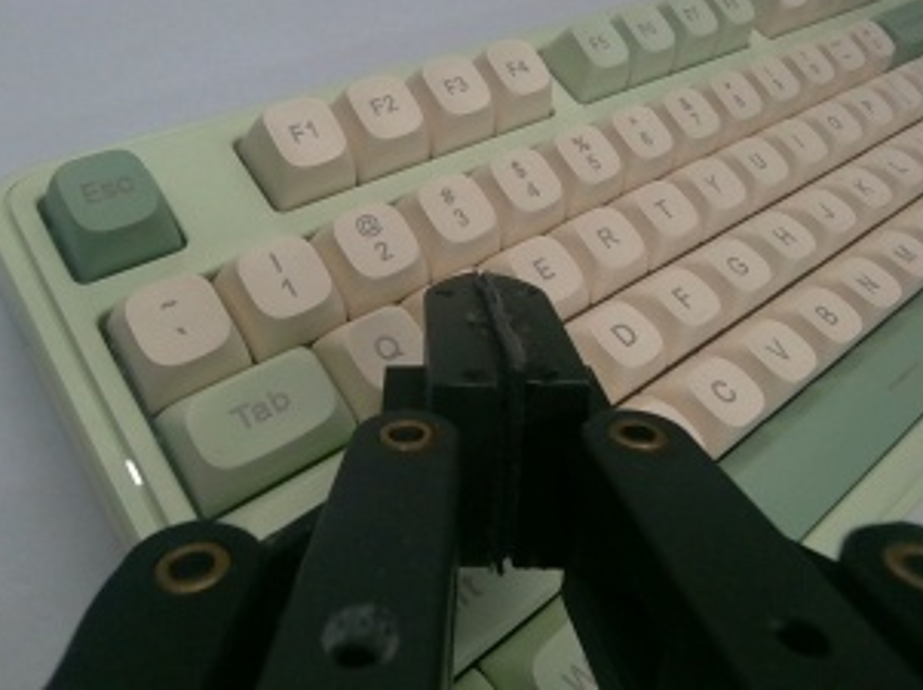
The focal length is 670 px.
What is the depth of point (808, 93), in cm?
18.6
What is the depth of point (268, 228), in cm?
12.6
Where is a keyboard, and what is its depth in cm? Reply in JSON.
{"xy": [746, 157], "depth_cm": 16.4}
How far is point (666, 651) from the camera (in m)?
0.054
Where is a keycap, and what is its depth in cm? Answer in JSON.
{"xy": [111, 222], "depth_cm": 10.8}
